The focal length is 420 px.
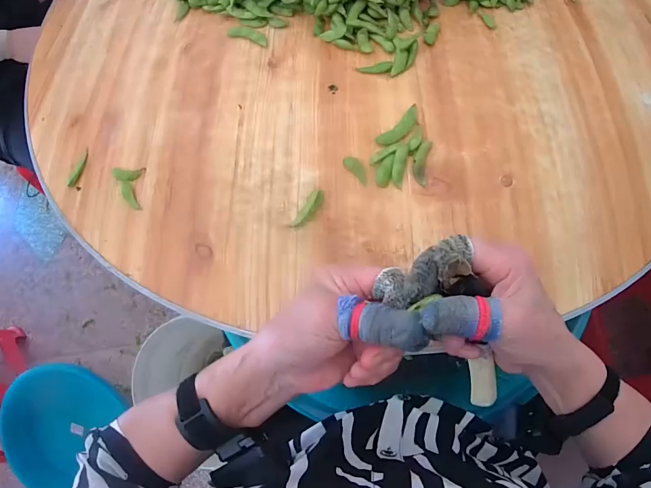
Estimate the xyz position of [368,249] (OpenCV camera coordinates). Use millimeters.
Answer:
(39, 5, 370)

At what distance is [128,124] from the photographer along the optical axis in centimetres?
43.0

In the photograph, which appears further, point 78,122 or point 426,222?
point 78,122

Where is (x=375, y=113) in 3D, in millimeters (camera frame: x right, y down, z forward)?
(50, -132, 403)

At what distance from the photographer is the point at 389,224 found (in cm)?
37.5

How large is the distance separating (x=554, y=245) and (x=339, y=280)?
22.0cm

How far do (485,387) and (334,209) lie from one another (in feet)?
0.679

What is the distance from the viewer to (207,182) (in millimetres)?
402

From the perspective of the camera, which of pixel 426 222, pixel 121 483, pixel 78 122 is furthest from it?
pixel 78 122

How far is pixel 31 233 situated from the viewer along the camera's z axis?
4.075 ft

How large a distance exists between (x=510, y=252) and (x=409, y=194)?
0.146 m

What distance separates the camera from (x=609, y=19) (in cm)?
41.2

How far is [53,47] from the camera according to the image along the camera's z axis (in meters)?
0.500

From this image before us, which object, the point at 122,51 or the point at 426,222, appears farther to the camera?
the point at 122,51

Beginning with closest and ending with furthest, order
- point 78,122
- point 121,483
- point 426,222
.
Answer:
point 121,483 → point 426,222 → point 78,122

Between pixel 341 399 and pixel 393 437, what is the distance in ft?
0.222

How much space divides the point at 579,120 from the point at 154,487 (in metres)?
0.542

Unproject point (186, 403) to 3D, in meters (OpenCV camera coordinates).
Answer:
(-0.103, 0.117, 0.279)

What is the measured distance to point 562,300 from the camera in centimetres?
34.0

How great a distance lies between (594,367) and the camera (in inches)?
9.78

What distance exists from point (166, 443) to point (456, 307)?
227 millimetres

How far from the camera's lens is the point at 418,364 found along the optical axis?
37.1 cm
